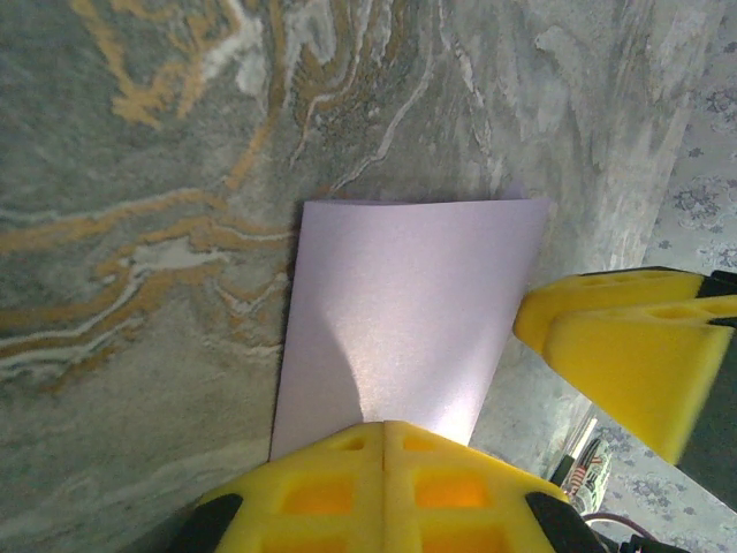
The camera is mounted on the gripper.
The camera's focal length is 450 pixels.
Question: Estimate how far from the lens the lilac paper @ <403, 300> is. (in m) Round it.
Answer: 0.09 metres

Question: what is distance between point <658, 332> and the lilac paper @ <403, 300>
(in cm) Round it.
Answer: 7 centimetres

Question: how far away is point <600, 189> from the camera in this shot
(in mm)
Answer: 217 millimetres

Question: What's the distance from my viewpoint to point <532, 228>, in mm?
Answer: 128 millimetres

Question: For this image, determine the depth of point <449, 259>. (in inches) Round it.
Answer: 4 inches

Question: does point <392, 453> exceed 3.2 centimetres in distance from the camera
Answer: yes

